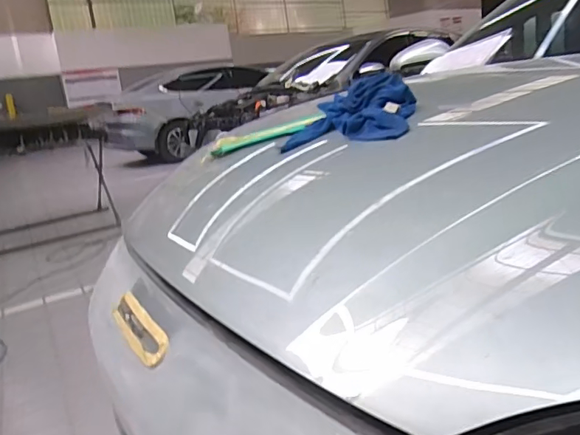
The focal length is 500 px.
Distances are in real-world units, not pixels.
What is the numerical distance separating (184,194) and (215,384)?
997 millimetres

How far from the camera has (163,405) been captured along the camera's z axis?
22.20 inches

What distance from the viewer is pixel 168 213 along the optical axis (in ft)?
4.754

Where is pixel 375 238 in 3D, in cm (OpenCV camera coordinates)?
(32.8, 7.9, 191.8)

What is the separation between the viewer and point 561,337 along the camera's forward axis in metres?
1.393

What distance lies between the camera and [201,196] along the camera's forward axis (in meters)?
1.573

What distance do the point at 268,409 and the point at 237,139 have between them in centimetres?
72.0

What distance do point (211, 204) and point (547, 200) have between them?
0.994 metres

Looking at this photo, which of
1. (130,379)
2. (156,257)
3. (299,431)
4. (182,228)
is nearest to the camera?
(299,431)

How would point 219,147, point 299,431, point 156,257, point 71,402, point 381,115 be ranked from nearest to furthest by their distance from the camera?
point 299,431, point 381,115, point 219,147, point 156,257, point 71,402

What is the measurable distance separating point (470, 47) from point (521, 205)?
60.6cm

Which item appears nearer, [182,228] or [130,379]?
[130,379]

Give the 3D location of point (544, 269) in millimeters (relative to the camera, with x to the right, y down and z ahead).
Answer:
(723, 147, 1433)

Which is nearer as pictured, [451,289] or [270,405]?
[270,405]

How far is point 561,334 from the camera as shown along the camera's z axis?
54.88 inches

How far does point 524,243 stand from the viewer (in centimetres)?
149.3

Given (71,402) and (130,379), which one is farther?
(71,402)

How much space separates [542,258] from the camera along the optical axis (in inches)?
57.06

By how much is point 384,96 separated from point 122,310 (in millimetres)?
534

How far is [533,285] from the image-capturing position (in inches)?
57.18

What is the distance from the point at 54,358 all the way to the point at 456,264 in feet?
5.657

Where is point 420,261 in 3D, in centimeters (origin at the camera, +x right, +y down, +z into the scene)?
(43.0, 14.5, 165.1)

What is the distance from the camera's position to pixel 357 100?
2.884 ft
